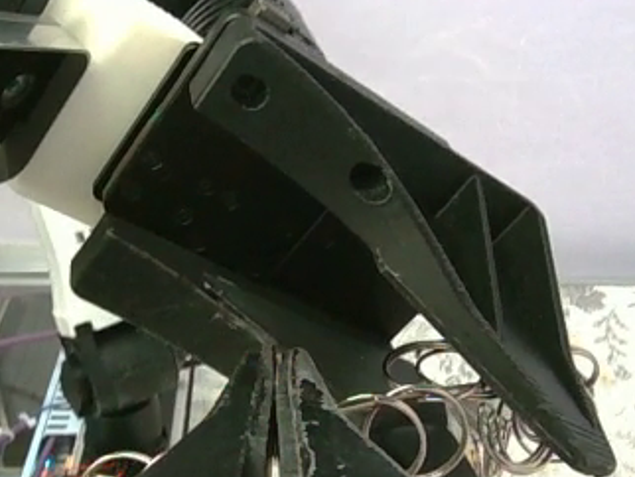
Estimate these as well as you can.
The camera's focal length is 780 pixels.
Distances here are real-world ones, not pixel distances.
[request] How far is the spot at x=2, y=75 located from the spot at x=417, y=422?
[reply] 12 cm
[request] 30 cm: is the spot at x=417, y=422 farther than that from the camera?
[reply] nope
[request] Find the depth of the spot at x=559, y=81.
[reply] 81 cm
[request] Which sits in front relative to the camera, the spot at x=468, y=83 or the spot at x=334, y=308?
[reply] the spot at x=334, y=308
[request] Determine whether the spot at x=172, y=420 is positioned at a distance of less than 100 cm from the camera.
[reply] yep
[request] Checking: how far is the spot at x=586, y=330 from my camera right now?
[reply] 81 cm
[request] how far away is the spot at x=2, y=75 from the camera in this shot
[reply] 16 cm
